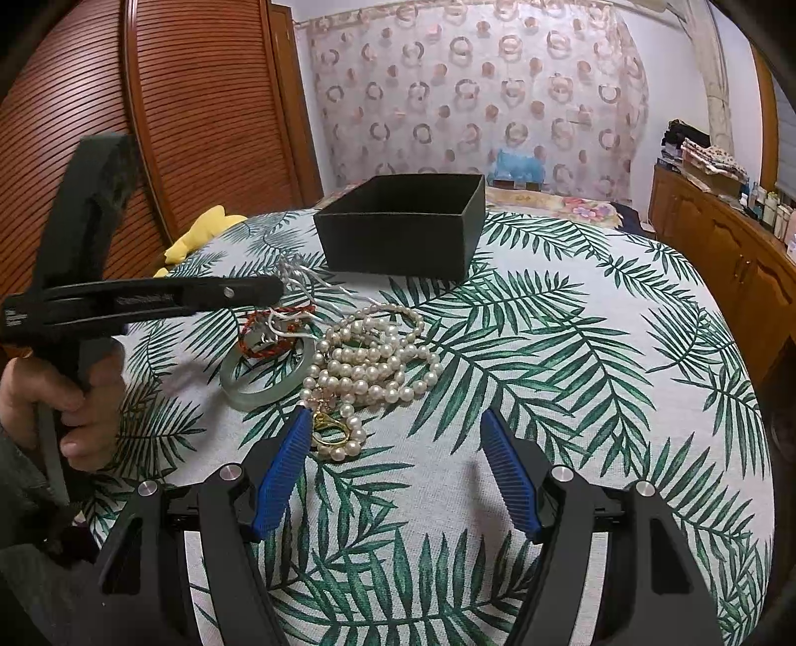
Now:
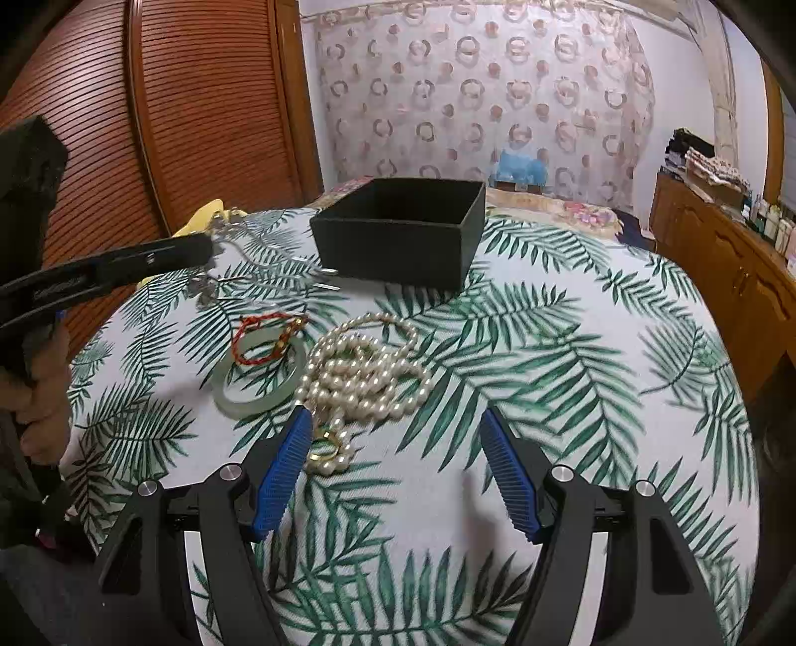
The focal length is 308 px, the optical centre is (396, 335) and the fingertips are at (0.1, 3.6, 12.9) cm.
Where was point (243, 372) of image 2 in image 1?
[251, 366]
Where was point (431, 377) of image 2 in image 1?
[439, 361]
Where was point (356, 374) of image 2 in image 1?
[365, 362]
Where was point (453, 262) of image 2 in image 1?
[456, 251]
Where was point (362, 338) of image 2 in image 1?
[369, 327]
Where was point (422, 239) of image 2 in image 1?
[425, 229]
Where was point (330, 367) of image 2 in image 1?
[338, 355]
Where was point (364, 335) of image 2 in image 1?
[371, 324]
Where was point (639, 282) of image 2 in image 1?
[640, 267]
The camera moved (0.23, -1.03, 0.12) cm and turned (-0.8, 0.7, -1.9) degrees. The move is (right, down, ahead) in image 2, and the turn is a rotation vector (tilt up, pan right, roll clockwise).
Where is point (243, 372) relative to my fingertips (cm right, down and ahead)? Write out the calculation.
In image 1: (251, 366)
Lens distortion: too large to triangulate
Depth ≈ 19.6 cm
Right of the camera ≈ -10.8 cm
Down from the camera ≈ 2.7 cm
From the fingertips = (right, down, depth) - fingertips = (-10.8, 2.7, 19.6) - (0.1, 3.6, 12.9) = (-10.9, -0.9, 6.7) cm
If I closed now, would that point be between the fingertips? no
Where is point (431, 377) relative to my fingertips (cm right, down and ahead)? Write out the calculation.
In image 1: (439, 361)
Lens distortion: small
Corrected for the turn = (439, 361) rotated by (0.8, -0.7, 1.9) degrees = (434, 358)
Disparity in y = 358 - 377 = -19 px
Pixels from centre = 358 - 335 = 23 px
Depth = (focal length * move down - pixels from centre * move ahead) / disparity = (308 * (-1.03) - 23 * 0.12) / (-19) = (-317.24 - 2.76) / (-19) = -320 / (-19) = 16.8 cm
Right of the camera = (x - centre x) * depth / focal length = (431 - 396) * 16.8 / 308 = 1.9 cm
Down from the camera = (y - centre y) * depth / focal length = (377 - 335) * 16.8 / 308 = 2.3 cm
From the fingertips = (right, down, depth) - fingertips = (1.9, 2.3, 16.8) - (0.1, 3.6, 12.9) = (1.8, -1.3, 3.9) cm
If I closed now, would that point be between the fingertips? no
